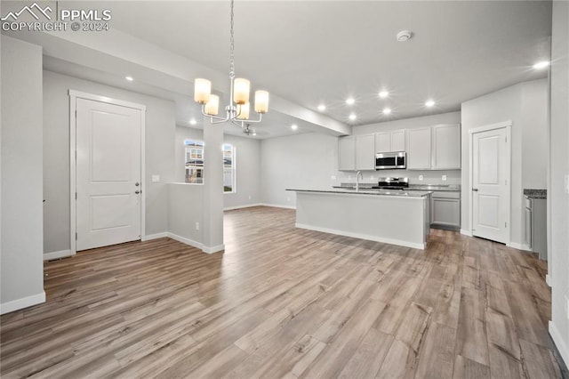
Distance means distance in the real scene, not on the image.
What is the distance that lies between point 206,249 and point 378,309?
8.80ft

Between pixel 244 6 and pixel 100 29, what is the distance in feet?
4.89

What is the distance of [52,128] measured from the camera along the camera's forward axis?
11.7 feet

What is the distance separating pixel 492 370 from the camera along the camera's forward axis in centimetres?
148

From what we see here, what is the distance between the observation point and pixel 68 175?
12.2ft

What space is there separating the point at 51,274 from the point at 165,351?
249 cm

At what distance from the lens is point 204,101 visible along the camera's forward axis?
2131 mm

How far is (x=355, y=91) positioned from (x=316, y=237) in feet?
9.49

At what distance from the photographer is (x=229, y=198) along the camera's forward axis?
8703 millimetres

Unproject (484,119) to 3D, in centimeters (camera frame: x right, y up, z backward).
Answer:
(387, 135, -454)

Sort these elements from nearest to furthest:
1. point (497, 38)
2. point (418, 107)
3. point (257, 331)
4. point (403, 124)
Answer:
point (257, 331), point (497, 38), point (418, 107), point (403, 124)

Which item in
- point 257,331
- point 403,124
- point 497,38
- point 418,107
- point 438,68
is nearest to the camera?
point 257,331

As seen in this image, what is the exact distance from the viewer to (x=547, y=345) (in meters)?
1.69

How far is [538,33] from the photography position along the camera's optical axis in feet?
8.59

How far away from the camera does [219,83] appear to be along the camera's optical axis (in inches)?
137

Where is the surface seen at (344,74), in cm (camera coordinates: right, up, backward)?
(94, 179, -366)

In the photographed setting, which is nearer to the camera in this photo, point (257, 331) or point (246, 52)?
point (257, 331)

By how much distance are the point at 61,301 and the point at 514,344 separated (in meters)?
3.93

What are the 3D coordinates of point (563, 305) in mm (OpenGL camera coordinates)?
(1906, -794, -1607)

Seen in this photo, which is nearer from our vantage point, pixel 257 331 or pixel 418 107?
pixel 257 331

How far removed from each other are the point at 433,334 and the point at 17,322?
343cm

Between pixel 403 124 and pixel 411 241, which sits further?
pixel 403 124

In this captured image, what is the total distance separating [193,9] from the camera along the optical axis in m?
2.22
